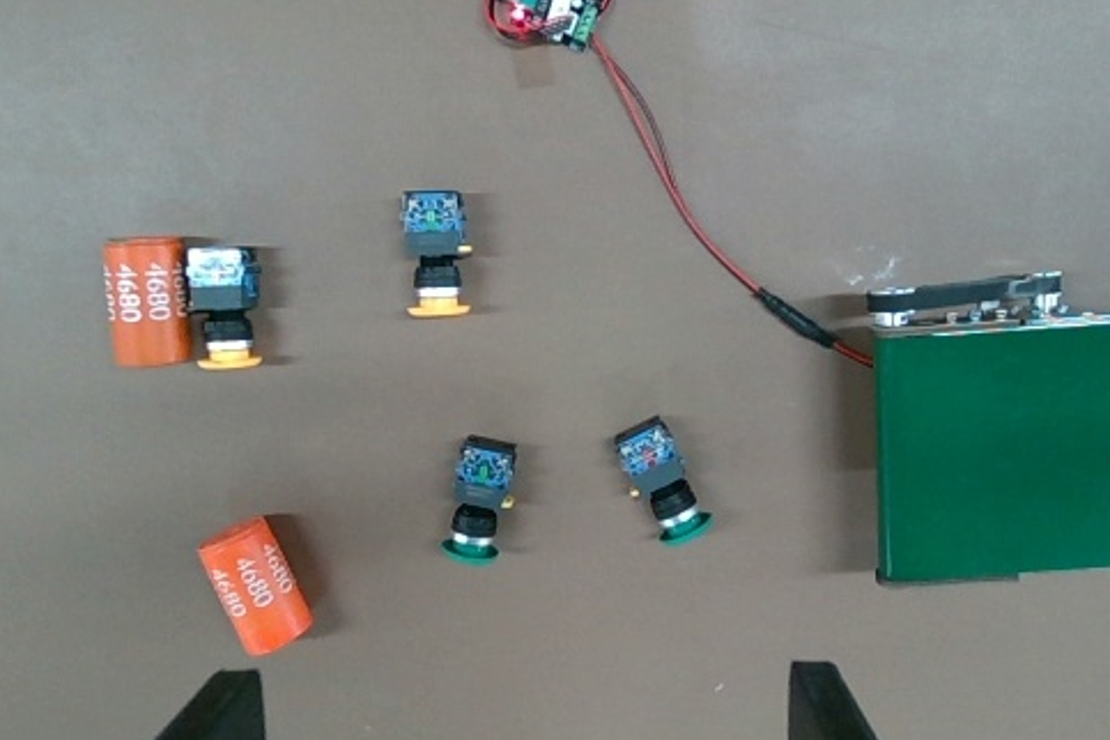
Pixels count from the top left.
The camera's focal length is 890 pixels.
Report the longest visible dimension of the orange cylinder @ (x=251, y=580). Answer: 8.4 centimetres
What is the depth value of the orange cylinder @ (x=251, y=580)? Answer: 57.3 centimetres
